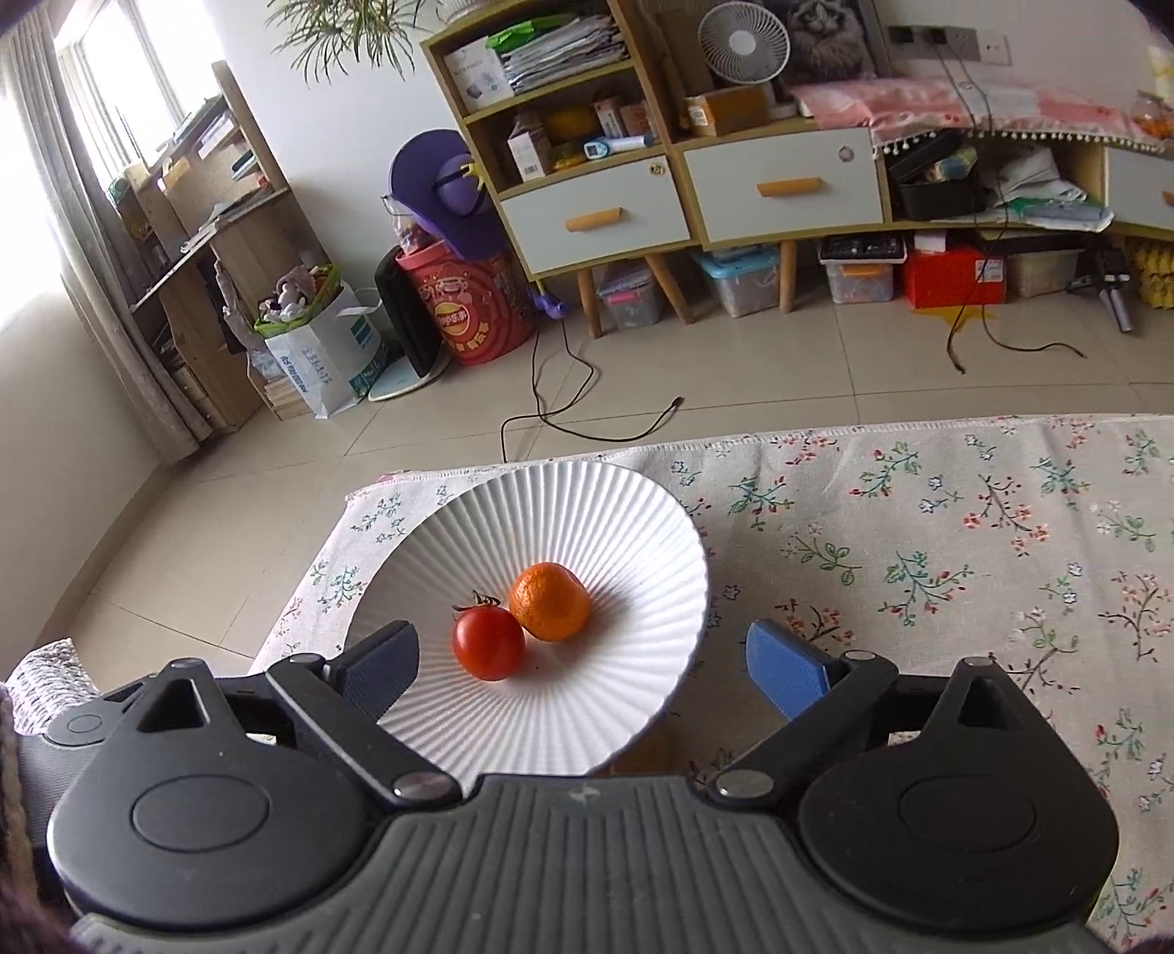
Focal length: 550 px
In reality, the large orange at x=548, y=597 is 4 centimetres wide.
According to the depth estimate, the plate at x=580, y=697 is 24 centimetres from the camera.
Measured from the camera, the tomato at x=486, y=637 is 26 centimetres away.
